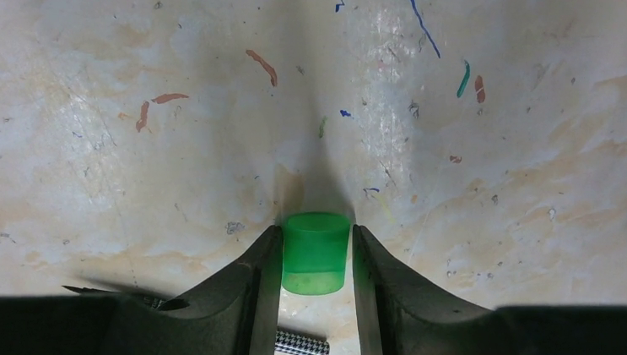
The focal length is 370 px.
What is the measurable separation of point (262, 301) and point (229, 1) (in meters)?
0.090

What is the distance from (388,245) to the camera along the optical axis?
161 mm

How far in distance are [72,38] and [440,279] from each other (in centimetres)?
17.4

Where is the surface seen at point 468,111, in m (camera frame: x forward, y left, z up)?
(0.137, -0.058, 0.024)

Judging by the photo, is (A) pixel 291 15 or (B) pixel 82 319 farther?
(A) pixel 291 15

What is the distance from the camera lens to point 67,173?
0.134 m

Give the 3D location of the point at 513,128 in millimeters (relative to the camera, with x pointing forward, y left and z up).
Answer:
(141, -78, 19)

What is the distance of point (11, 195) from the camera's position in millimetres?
136

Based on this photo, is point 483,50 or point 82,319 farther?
point 483,50

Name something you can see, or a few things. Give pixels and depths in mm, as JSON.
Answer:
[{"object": "green cap", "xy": [316, 256], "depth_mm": 138}]

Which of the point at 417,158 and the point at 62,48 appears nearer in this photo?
the point at 62,48

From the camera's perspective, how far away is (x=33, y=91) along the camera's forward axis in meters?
0.121

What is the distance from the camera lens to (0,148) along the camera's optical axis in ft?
0.420

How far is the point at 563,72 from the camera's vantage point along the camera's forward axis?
0.436 feet

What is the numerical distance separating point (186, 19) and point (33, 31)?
47 millimetres

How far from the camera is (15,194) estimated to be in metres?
0.136

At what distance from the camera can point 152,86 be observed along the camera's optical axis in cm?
12.3

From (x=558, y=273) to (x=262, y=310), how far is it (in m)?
0.160
